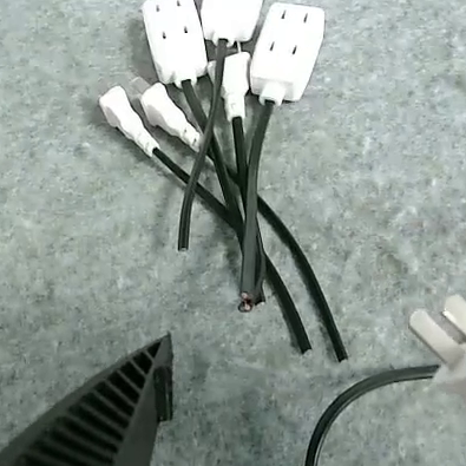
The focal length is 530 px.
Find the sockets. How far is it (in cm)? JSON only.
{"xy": [287, 50], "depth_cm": 26.6}
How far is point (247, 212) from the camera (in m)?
0.239
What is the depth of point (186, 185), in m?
0.242
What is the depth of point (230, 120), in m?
0.266
